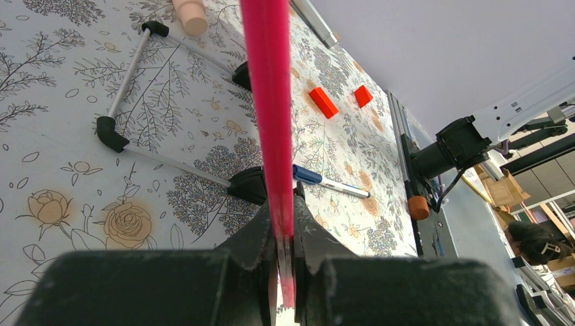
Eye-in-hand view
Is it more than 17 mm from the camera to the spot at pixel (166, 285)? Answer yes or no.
Yes
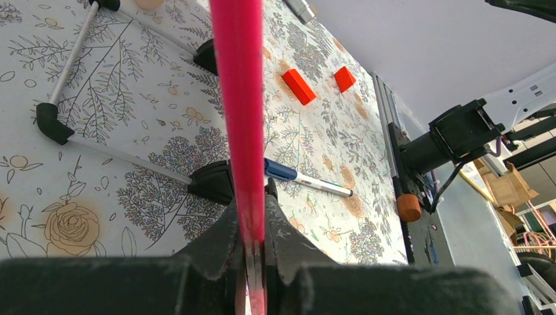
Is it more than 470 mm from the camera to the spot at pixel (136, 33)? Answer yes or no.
No
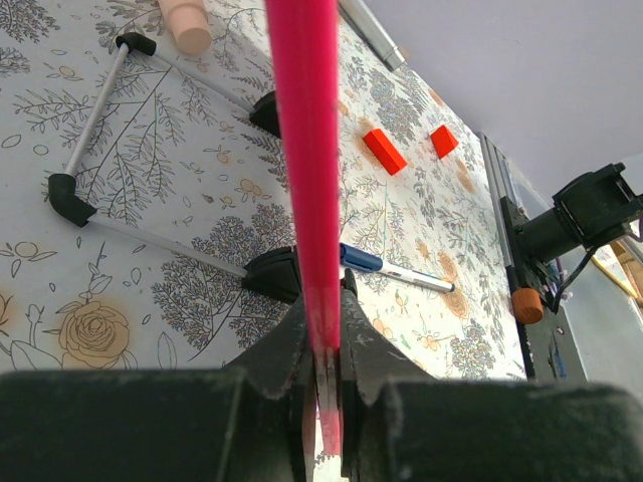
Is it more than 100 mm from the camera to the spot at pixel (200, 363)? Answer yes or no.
Yes
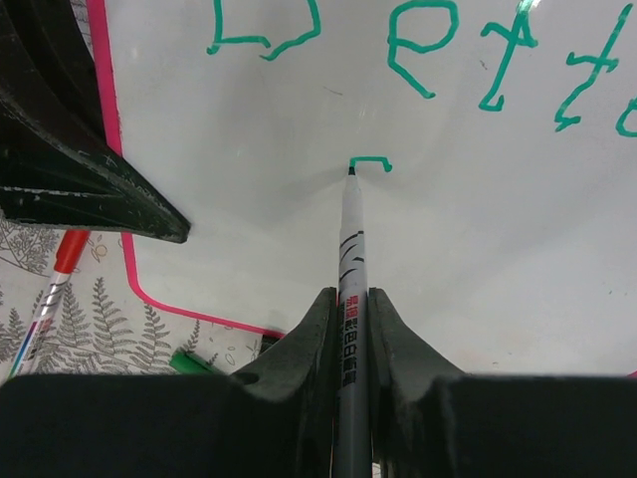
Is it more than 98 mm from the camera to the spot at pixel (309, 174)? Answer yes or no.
Yes
